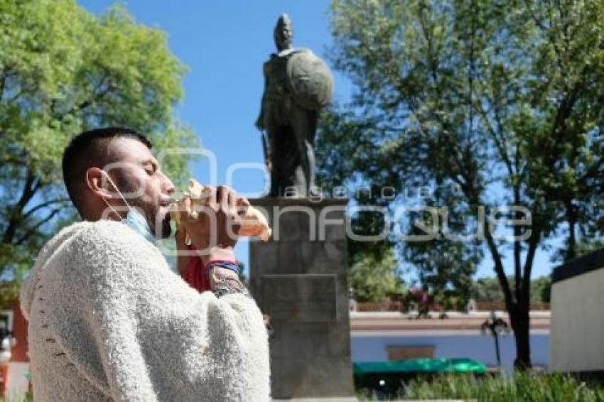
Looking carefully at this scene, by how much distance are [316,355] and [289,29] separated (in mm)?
4802

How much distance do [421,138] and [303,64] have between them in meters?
11.2

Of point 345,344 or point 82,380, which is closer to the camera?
point 82,380

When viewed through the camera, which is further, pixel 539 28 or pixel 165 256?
pixel 539 28

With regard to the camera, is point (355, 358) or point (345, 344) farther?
point (355, 358)

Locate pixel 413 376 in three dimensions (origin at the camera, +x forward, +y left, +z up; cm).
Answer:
(2330, -354, -560)

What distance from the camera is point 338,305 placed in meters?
9.14

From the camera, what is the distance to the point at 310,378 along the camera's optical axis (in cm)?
896

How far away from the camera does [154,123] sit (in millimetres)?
24547

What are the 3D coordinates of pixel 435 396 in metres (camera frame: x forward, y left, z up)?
(9.25, -1.69, -2.48)

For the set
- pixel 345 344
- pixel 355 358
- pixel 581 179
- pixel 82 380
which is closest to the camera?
pixel 82 380

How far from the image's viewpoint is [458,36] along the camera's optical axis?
20.8 m

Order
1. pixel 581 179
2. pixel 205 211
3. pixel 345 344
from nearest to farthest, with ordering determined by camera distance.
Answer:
pixel 205 211 → pixel 345 344 → pixel 581 179

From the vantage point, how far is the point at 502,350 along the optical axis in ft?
125

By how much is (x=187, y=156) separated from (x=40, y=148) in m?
5.85

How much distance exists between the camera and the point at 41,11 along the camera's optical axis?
65.4ft

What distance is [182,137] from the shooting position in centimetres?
2548

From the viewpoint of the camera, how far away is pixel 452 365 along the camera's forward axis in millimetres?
23797

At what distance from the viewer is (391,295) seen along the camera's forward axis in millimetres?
22047

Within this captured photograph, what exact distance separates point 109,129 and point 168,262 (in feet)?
1.34

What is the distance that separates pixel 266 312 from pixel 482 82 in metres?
13.8

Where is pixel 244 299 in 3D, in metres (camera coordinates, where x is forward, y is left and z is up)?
(1.59, 0.13, -0.21)

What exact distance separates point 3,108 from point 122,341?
20.0 metres
